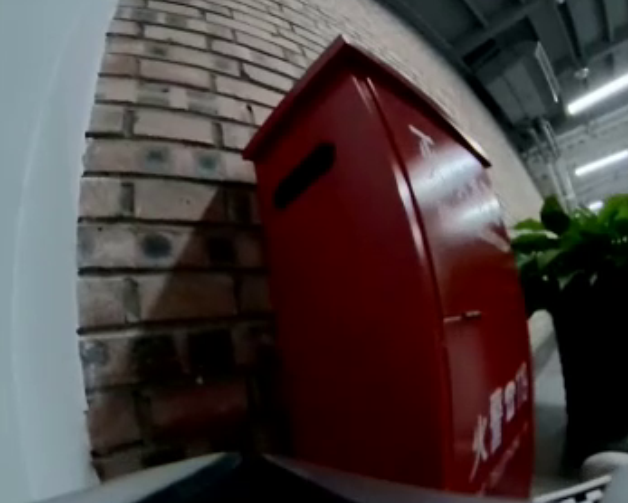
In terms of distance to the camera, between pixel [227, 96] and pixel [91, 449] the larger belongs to pixel [227, 96].
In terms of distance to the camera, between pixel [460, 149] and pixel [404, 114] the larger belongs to pixel [460, 149].
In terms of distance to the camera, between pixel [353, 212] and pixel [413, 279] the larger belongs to pixel [353, 212].
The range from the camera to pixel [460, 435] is 0.169 meters.
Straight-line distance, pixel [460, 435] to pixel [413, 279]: 0.118 meters.
